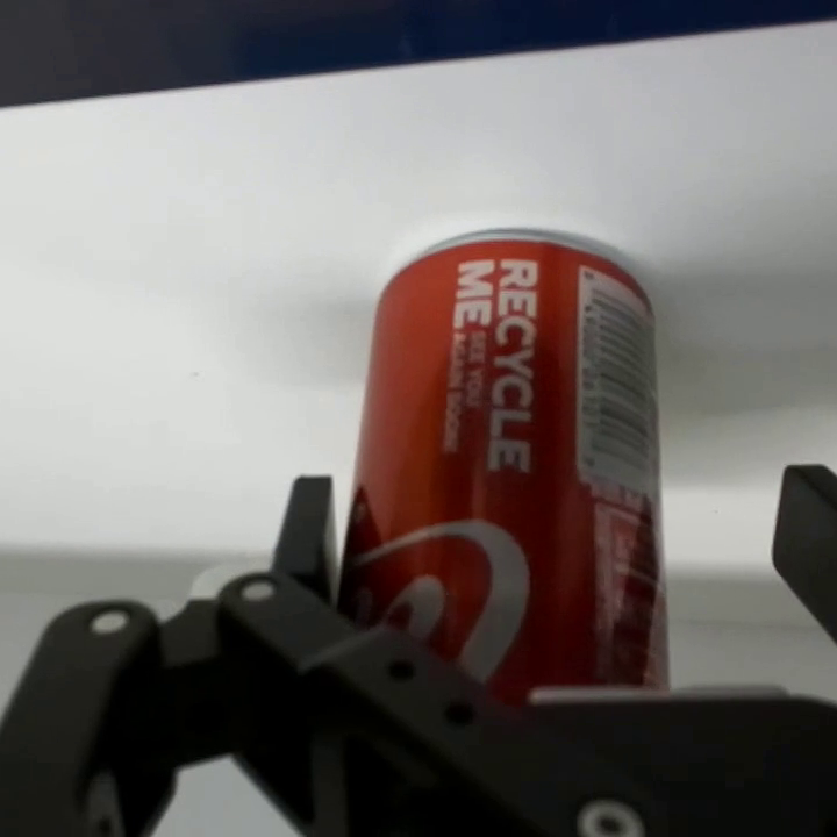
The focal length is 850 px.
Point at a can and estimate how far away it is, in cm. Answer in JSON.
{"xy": [501, 542], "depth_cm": 13.4}
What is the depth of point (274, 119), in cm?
13.7
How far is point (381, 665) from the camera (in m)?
0.093
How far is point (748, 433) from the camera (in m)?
0.213
